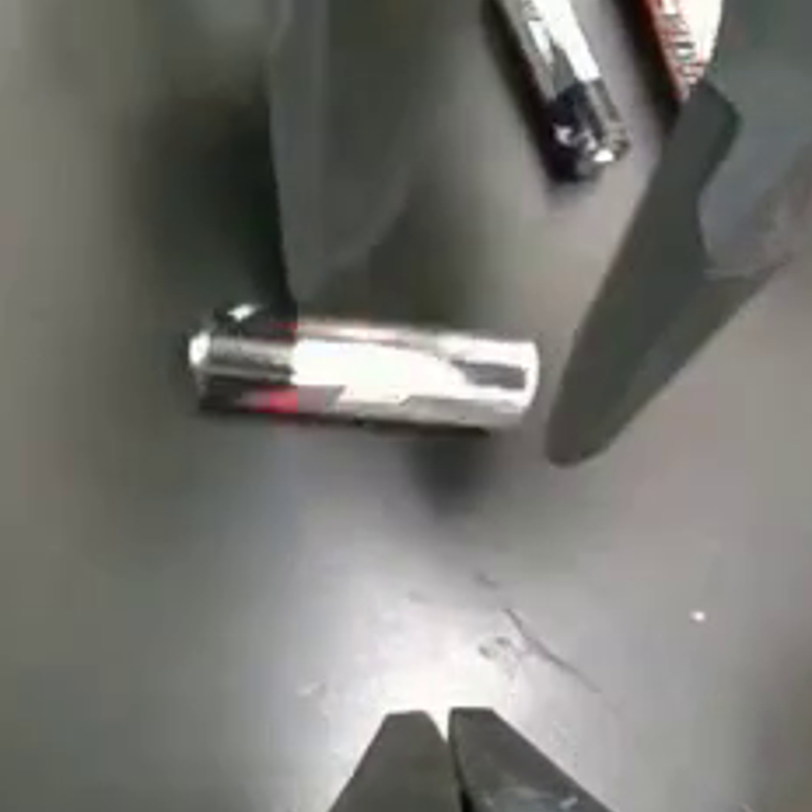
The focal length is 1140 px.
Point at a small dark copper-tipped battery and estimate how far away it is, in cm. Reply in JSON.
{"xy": [323, 369], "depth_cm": 16.2}
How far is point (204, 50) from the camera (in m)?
0.173
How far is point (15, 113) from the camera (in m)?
0.164
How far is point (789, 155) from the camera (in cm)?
10.9
